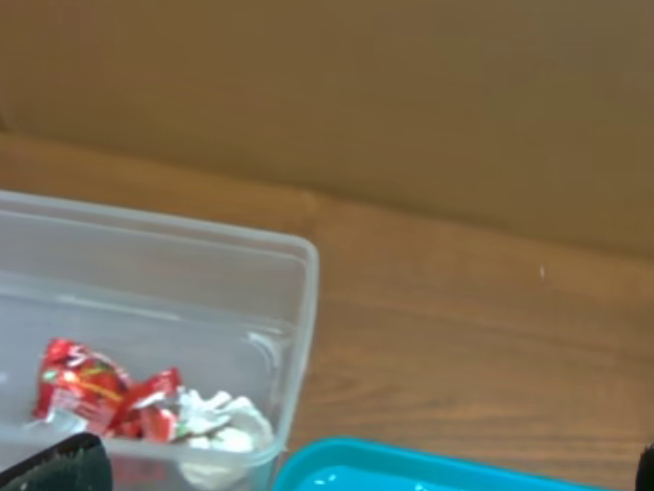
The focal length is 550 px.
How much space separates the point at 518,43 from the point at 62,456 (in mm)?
532

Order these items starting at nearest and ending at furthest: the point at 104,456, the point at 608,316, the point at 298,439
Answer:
the point at 104,456, the point at 298,439, the point at 608,316

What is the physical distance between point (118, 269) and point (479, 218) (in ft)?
1.298

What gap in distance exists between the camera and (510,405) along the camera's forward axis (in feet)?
1.480

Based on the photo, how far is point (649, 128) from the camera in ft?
1.758

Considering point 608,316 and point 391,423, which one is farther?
point 608,316

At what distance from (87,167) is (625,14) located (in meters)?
0.575

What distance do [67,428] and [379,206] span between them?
0.397 metres

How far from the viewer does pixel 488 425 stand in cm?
43.3

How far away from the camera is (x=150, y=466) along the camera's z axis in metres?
0.297

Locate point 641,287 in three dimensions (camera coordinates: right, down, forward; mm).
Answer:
(351, 47, 585)

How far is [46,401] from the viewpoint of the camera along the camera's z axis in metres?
0.394

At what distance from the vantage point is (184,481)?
0.997ft

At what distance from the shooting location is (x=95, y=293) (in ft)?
1.573

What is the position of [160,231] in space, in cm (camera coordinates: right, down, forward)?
(-12.4, -1.0, 42.7)

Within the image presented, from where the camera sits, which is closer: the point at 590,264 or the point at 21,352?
the point at 21,352

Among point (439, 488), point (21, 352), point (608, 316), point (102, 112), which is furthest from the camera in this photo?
point (102, 112)

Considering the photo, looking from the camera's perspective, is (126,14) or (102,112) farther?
(102,112)

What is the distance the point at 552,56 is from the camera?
20.28 inches

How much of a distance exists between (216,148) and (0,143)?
24.5 centimetres

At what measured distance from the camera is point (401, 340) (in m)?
0.496

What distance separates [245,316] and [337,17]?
296 mm

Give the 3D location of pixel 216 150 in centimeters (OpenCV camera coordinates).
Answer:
(-12.5, -10.9, 65.6)
